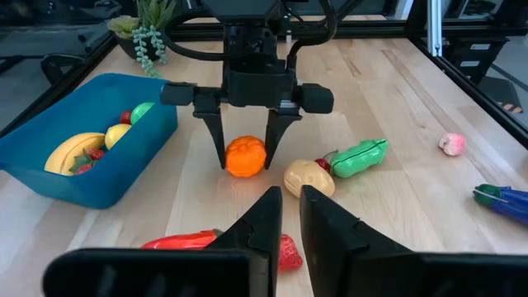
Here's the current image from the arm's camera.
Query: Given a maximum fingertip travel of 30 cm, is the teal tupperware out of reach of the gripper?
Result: yes
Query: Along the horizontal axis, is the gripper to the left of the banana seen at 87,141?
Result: no
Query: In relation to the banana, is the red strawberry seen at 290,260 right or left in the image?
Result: right
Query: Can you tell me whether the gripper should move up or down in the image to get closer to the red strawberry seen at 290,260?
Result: down
